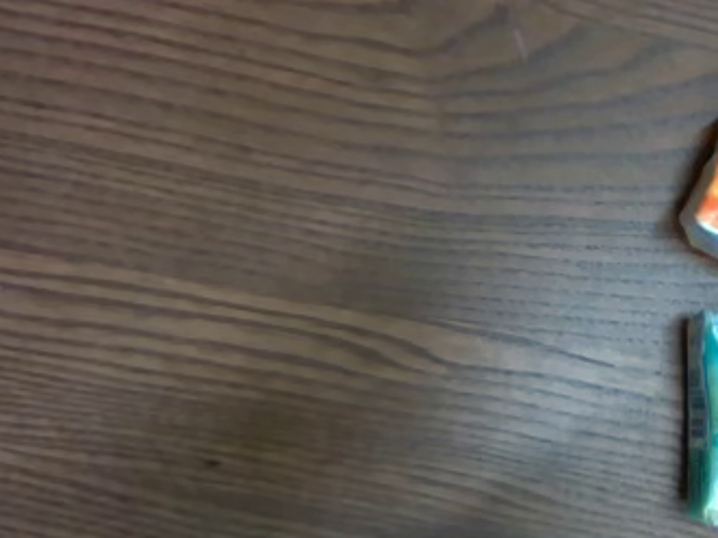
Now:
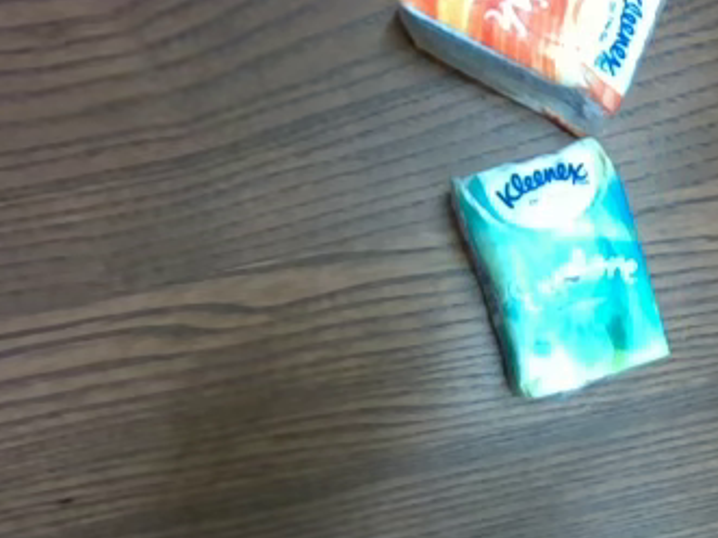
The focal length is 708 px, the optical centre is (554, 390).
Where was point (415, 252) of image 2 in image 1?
[593, 363]
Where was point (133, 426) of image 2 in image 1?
[296, 420]
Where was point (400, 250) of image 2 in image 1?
[581, 356]
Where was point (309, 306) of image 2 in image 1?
[486, 375]
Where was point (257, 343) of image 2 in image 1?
[429, 390]
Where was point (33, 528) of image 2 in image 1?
[175, 475]
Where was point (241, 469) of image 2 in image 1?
[370, 494]
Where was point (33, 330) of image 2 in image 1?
[251, 308]
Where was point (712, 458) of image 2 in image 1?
out of view
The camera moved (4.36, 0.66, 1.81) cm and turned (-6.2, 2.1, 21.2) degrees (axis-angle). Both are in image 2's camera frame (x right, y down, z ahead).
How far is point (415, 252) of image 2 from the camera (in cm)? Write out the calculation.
In image 1: (593, 363)
Lens distortion: small
Corrected for the turn = (593, 363) rotated by (6.2, -2.1, -21.2) degrees = (541, 280)
Parallax in x = 541 - 415 = 126 px
Pixels from centre = 541 - 554 = -13 px
Depth = (focal length * move right - pixels from centre * move ahead) / parallax = (708 * 4.36 - (-13) * 1.81) / 126 = (3086.88 - (-23.53)) / 126 = 3110.41 / 126 = 24.7 cm
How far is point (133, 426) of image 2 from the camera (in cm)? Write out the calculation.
In image 1: (296, 420)
Lens distortion: small
Corrected for the turn = (296, 420) rotated by (6.2, -2.1, -21.2) degrees = (283, 442)
Parallax in x = 283 - 133 = 150 px
Pixels from centre = 283 - 554 = -271 px
Depth = (focal length * move right - pixels from centre * move ahead) / parallax = (708 * 4.36 - (-271) * 1.81) / 150 = (3086.88 - (-490.51)) / 150 = 3577.39 / 150 = 23.8 cm
